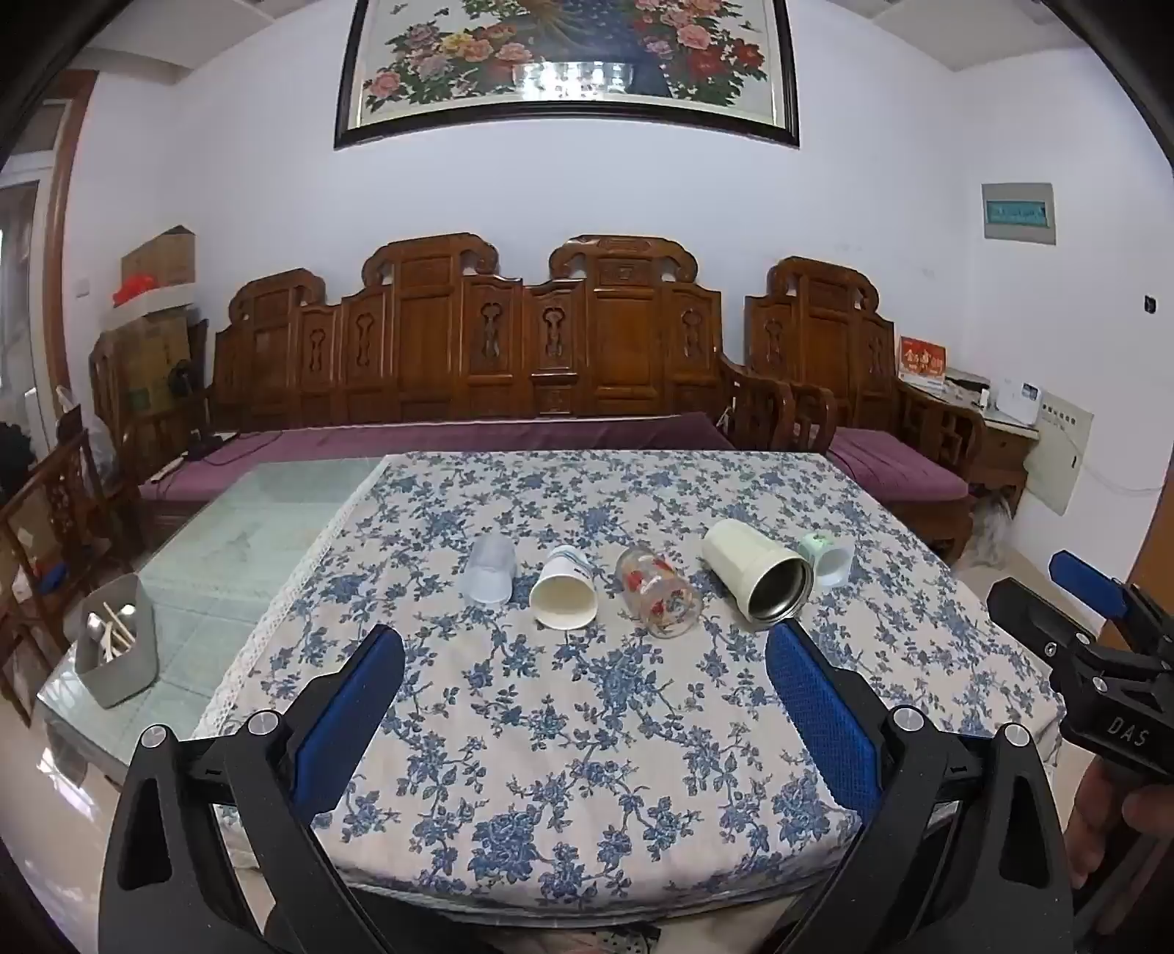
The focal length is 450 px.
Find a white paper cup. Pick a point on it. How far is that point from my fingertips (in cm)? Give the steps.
Where the fingertips would meet: pixel (586, 616), depth ≈ 13.1 cm
White paper cup: pixel (564, 601), depth ≈ 46.2 cm
Forward = object depth - fingertip depth = 46.2 - 13.1 = 33.1 cm
Right of the fingertips ≈ -2.3 cm
Down from the fingertips ≈ 7.2 cm
Distance = sqrt(forward^2 + right^2 + down^2) = sqrt(33.1^2 + (-2.3)^2 + 7.2^2) = 34.0 cm
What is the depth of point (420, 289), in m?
1.425
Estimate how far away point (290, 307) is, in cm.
140.0
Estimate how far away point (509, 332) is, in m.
1.483
